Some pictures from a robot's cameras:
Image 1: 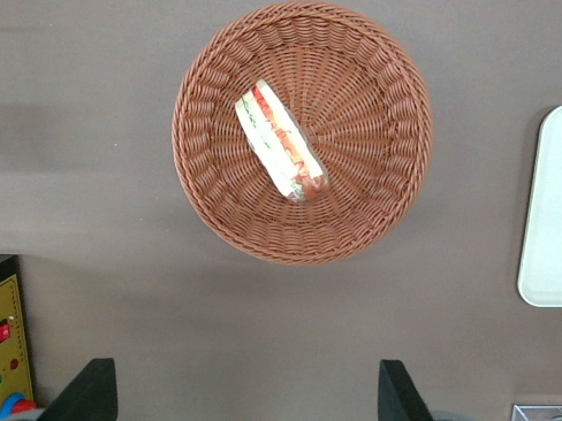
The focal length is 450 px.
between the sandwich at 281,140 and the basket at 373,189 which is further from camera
The basket
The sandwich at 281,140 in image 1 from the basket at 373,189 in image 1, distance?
0.154 m
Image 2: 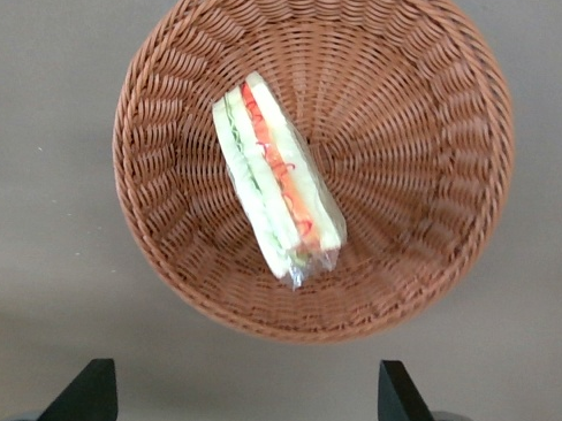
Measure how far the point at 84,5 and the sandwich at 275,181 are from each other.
0.216 m
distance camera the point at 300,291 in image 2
0.400 m
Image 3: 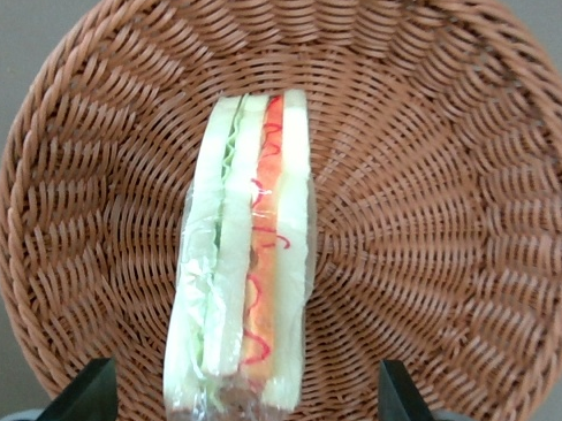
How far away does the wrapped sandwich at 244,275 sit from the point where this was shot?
0.166 m
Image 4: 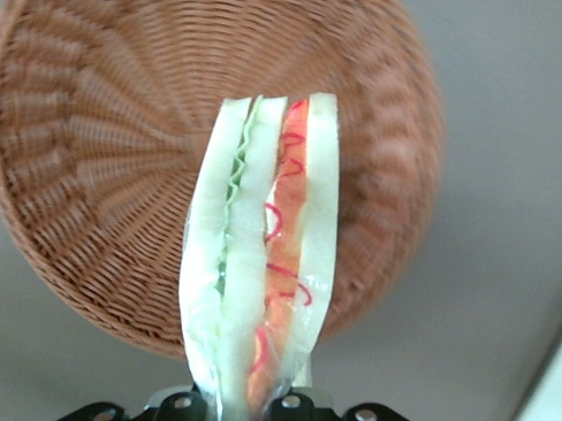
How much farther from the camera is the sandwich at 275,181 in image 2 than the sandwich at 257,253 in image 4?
0.157 m
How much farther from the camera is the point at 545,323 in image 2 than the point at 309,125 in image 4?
0.262 m
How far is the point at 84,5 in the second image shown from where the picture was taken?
0.353 m
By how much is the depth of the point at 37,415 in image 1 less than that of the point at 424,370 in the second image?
0.330 m
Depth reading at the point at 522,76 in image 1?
0.541 m
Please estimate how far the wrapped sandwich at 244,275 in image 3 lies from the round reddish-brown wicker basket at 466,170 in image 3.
0.154 m
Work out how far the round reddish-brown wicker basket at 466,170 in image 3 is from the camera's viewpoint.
0.252 m
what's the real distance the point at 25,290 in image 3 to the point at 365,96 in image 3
0.204 m
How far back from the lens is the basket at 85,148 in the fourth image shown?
0.334 m
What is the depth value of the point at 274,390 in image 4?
0.122 m
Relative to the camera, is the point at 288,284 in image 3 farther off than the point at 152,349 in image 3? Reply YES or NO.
NO
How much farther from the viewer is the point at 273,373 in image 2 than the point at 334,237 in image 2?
0.178 m
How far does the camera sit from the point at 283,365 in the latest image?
0.123 m
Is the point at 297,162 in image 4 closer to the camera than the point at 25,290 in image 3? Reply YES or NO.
YES
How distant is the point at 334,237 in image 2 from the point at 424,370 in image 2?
0.251 m
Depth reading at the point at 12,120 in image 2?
0.382 m
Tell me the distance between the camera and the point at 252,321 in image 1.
0.616 m
